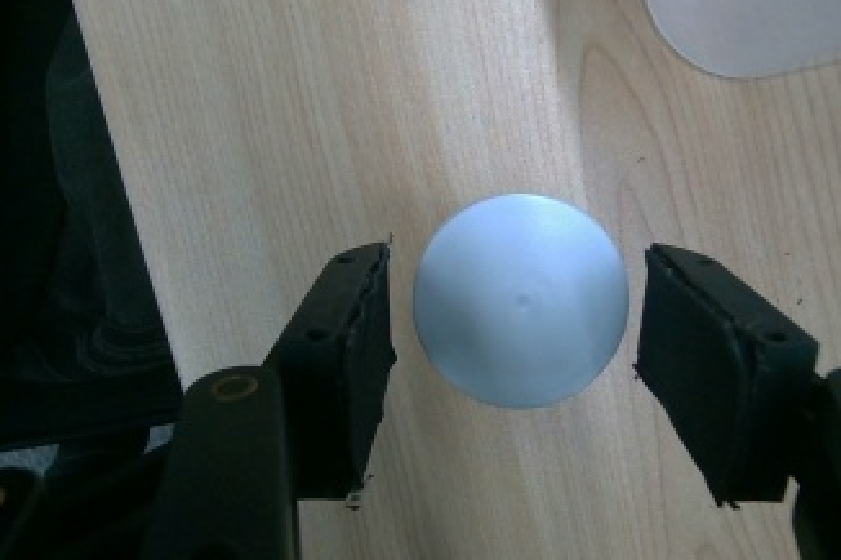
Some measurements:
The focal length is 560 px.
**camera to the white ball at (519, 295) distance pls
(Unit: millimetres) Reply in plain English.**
About 89 millimetres.

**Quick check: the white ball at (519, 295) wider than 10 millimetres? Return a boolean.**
True

